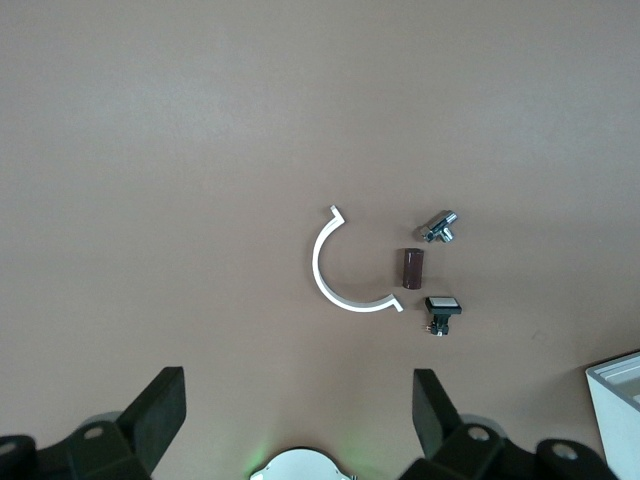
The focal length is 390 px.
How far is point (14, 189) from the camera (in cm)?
59.0
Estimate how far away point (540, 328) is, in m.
0.655
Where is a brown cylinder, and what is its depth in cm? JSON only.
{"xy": [414, 255], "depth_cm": 59.7}
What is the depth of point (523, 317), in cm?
65.0
